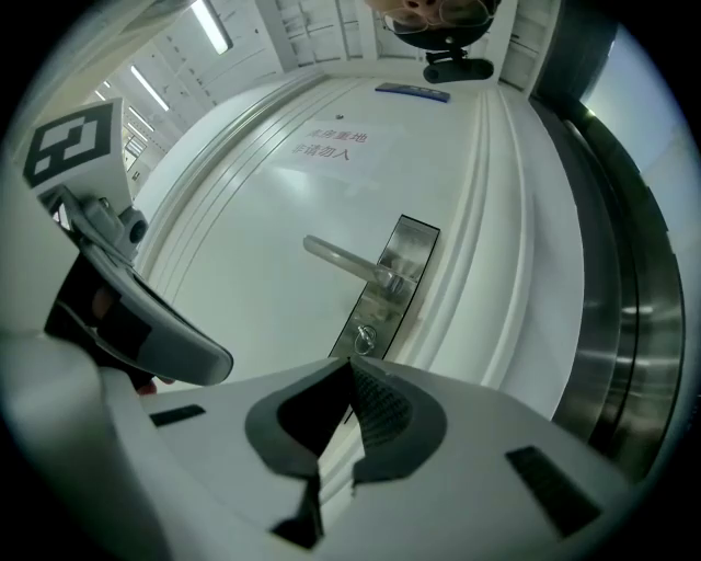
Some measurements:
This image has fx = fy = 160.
Input: Estimate the distance that separates the key at pixel (364, 339) and the white door at pixel (252, 285).
Output: The vector from the key at pixel (364, 339) to the white door at pixel (252, 285) has a length of 0.221 m.
Input: Estimate the distance that separates the point at (360, 270) and the lever handle at pixel (341, 259).
Output: The vector from the point at (360, 270) to the lever handle at pixel (341, 259) has a length of 0.028 m.
Input: Estimate the distance that separates the point at (379, 199) and the point at (415, 346).
Output: The vector from the point at (379, 199) to the point at (415, 346) has a length of 0.253 m.
Input: Estimate the distance that separates the point at (385, 256) and the point at (480, 145).
Output: The vector from the point at (385, 256) to the point at (480, 145) has a length of 0.371 m.
Input: Estimate the distance that separates the point at (328, 219) and the point at (227, 347).
Output: The vector from the point at (328, 219) to the point at (227, 347) has a length of 0.306 m.
Input: Need the closer of the lever handle at pixel (341, 259) and the point at (480, 145) to the camera.
Output: Of the two, the lever handle at pixel (341, 259) and the point at (480, 145), the one nearest the camera is the lever handle at pixel (341, 259).
Input: The point at (379, 199) closer than the key at pixel (364, 339)?
Output: No
